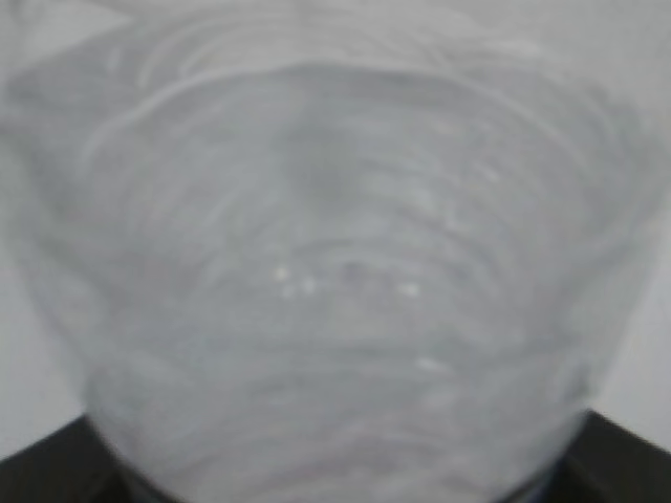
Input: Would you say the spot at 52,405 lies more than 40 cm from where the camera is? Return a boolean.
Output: False
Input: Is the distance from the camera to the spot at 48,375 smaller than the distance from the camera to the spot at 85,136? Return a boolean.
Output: True
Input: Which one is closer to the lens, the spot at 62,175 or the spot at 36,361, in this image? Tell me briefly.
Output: The spot at 36,361, it seems.
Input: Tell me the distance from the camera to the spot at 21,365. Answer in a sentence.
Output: It's roughly 22.3 cm from the lens.
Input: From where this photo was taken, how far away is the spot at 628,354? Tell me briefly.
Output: Around 24.2 cm.
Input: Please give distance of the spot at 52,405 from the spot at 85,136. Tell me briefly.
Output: Around 14.1 cm, point to point.
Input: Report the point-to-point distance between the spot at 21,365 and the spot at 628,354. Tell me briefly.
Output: Around 27.3 cm.
